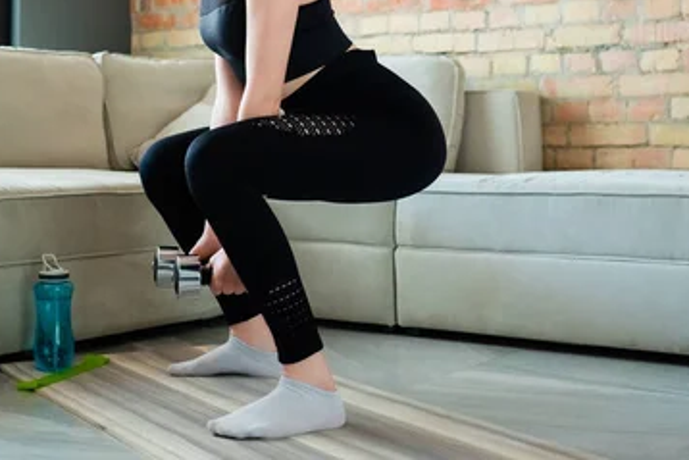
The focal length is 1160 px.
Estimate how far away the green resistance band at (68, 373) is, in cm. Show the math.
Opposite edges: (17, 389), (107, 356)
Physical size ~ 20.0 cm
Size in the image = sqrt((107 - 17)**2 + (389 - 356)**2) = 96 px
Depth = focal length * physical size / size in the image = 1160 * 20.0 / 96 = 241.7 cm
